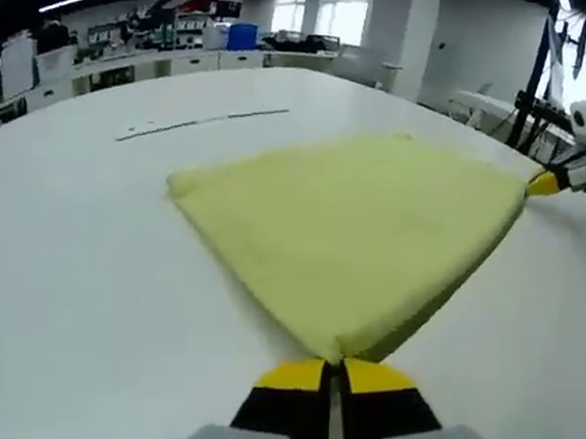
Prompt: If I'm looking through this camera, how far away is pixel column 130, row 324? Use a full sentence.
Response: The estimated depth of pixel column 130, row 324 from the camera is 14 centimetres.

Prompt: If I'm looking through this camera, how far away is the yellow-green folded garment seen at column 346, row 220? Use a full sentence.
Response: The estimated depth of the yellow-green folded garment seen at column 346, row 220 from the camera is 21 centimetres.

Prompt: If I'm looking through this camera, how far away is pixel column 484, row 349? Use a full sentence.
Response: The estimated depth of pixel column 484, row 349 from the camera is 13 centimetres.

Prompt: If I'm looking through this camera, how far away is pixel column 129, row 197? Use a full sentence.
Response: The estimated depth of pixel column 129, row 197 from the camera is 24 centimetres.

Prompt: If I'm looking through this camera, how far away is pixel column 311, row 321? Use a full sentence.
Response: The estimated depth of pixel column 311, row 321 from the camera is 14 centimetres.

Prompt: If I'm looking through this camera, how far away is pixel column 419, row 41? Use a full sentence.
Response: The estimated depth of pixel column 419, row 41 from the camera is 372 centimetres.

